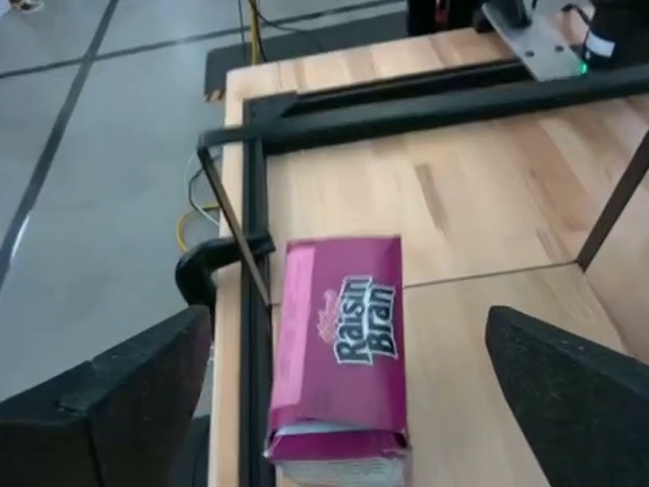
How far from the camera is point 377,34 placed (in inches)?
87.06

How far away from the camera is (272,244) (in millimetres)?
341

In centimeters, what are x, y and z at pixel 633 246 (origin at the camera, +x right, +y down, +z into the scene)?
(23.1, 0.3, 33.2)

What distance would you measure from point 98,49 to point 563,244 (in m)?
2.907

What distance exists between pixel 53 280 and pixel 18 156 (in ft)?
2.830

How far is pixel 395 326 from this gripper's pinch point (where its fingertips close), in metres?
0.027

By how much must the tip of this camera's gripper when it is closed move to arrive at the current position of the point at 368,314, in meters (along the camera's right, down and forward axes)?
(0.007, 0.001, 0.023)

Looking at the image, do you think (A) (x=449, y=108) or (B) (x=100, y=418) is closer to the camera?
(B) (x=100, y=418)

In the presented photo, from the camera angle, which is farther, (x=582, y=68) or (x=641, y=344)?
(x=582, y=68)

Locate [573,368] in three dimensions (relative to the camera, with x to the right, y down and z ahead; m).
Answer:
(0.043, 0.022, 0.077)

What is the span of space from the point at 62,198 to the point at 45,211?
0.085 m

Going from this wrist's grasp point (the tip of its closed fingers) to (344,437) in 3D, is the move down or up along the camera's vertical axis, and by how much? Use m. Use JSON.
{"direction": "down", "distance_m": 0.031}

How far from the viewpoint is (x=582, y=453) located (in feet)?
0.248

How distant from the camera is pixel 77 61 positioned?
2.468 metres

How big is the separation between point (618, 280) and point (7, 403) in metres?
0.362

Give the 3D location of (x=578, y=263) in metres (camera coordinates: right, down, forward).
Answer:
(0.161, 0.012, 0.281)

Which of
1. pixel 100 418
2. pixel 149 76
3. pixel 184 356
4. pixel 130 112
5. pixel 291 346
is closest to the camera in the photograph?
pixel 100 418

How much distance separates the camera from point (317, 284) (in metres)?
0.141

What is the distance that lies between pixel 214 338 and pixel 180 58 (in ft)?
7.805

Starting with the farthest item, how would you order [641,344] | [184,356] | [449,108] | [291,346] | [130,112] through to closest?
[130,112], [641,344], [449,108], [291,346], [184,356]

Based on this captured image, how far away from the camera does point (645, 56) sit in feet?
1.361

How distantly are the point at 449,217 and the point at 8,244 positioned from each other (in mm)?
1812

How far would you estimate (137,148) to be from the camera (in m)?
1.884

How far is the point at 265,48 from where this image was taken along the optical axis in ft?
7.432

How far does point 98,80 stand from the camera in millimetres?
2309

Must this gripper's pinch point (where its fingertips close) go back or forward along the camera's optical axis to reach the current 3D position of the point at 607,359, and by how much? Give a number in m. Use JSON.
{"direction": "back", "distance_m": 0.033}

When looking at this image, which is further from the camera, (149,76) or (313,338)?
(149,76)
